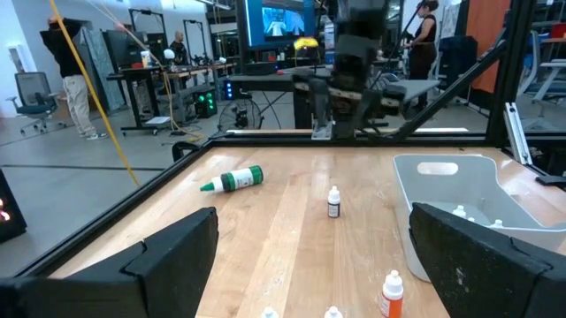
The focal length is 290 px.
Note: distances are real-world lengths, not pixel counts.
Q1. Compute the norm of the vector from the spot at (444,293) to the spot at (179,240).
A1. Close to 8.0 cm.

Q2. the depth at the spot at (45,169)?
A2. Roughly 320.7 cm from the viewpoint.

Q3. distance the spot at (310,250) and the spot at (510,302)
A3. Roughly 32.0 cm in a straight line.

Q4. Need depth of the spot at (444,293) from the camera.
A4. 8.6 cm or so.

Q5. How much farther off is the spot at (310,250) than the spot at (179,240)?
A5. That's about 29.7 cm.

